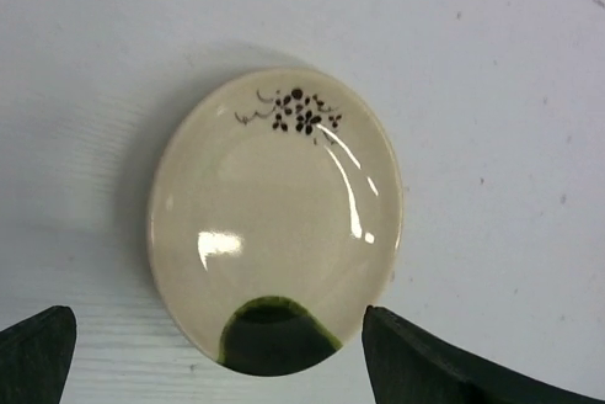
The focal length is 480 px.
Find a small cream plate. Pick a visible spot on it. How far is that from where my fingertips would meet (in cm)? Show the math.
Where the fingertips would meet: at (216, 317), depth: about 14.9 cm
Small cream plate: at (274, 213), depth: about 25.5 cm
Ahead = object depth - fingertip depth = 25.5 - 14.9 = 10.6 cm
Right of the fingertips: about 2.7 cm
Down from the fingertips: about -4.3 cm
Total distance = sqrt(ahead^2 + right^2 + down^2) = sqrt(10.6^2 + 2.7^2 + (-4.3)^2) = 11.8 cm
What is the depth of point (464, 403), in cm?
8.5
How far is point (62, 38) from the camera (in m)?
0.20
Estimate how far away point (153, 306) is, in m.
0.25
